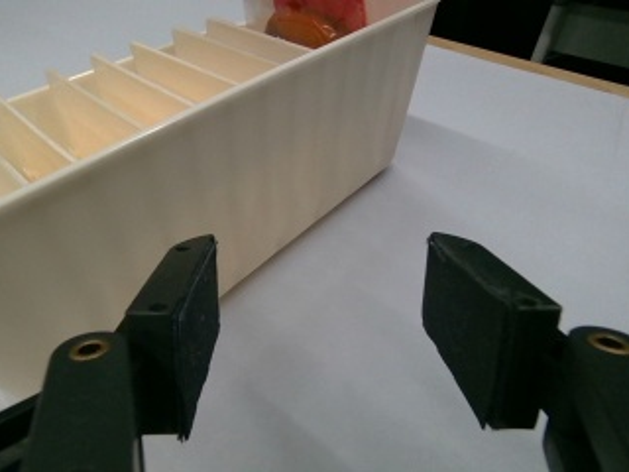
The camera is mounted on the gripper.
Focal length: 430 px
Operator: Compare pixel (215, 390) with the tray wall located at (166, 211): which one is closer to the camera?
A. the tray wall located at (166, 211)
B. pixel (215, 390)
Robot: A
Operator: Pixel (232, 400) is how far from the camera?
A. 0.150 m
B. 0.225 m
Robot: A
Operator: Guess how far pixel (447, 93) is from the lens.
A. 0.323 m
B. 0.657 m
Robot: A
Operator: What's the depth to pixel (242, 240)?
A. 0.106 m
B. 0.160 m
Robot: B
